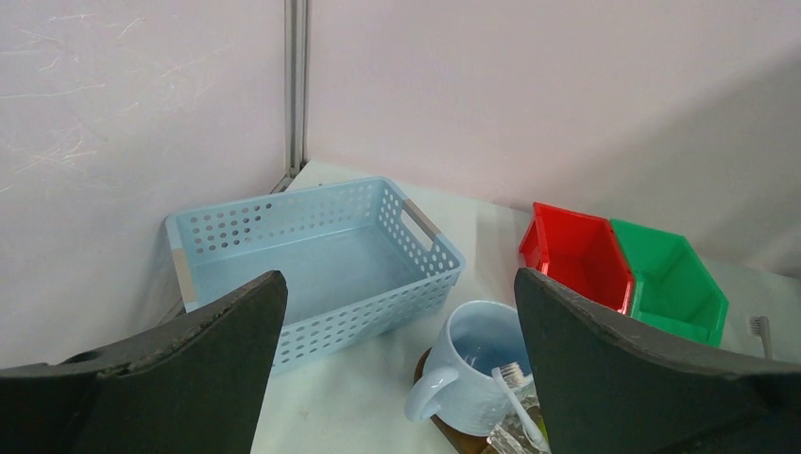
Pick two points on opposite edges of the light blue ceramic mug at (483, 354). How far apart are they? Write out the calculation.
True size ≈ 12.3 cm
Edge pixels: (448, 425), (508, 306)
Apparent size = √((508 − 448)² + (425 − 306)²) = 133 px
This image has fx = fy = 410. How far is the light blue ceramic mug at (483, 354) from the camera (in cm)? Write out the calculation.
Distance = focal length × true size / apparent size = 410 × 12.3 / 133 = 37.9 cm
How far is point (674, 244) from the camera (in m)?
0.62
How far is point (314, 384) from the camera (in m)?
0.42
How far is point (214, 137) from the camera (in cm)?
52.5
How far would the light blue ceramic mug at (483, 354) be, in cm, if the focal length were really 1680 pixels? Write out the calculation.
Distance = focal length × true size / apparent size = 1680 × 12.3 / 133 = 155.4 cm
